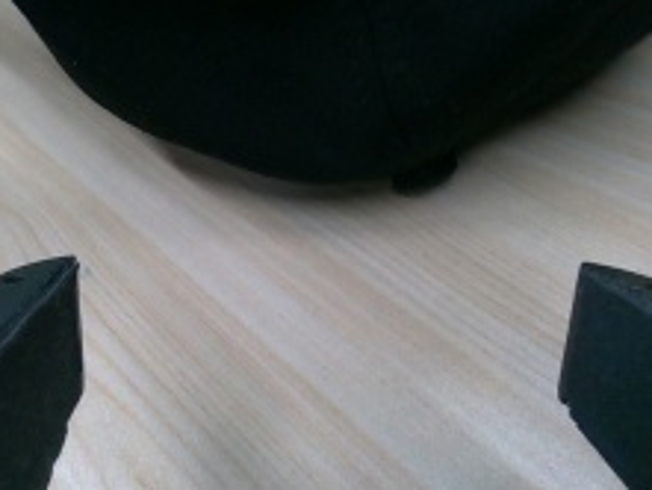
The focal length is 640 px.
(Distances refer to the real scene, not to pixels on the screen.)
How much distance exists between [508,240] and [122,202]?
107 millimetres

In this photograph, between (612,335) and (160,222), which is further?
(160,222)

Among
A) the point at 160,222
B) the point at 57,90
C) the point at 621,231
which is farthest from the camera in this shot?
the point at 57,90

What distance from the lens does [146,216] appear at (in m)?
0.18

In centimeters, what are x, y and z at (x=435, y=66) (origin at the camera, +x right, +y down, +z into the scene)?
(2.2, -3.6, 13.2)

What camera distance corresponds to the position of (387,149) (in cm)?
14.6

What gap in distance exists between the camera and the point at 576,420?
0.10m

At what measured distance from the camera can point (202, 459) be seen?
0.13 meters

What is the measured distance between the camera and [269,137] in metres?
0.15

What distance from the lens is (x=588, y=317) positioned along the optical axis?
0.10 metres

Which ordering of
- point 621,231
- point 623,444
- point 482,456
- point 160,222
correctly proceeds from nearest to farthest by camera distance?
point 623,444 → point 482,456 → point 621,231 → point 160,222

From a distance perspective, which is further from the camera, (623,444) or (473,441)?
(473,441)

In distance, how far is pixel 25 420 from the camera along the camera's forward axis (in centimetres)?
6.8

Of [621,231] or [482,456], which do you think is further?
[621,231]

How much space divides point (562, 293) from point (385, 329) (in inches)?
1.56

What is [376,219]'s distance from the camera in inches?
6.63

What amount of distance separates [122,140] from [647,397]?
0.550ft

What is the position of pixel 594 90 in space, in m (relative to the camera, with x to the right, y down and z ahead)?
(0.075, -0.044, 0.189)

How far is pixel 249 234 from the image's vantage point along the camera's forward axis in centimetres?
17.0

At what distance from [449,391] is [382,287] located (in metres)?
0.03

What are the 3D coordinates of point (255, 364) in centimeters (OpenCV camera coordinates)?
(-1.6, 2.7, 14.5)

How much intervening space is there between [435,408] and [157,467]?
0.06 meters

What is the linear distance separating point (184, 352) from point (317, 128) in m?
0.06
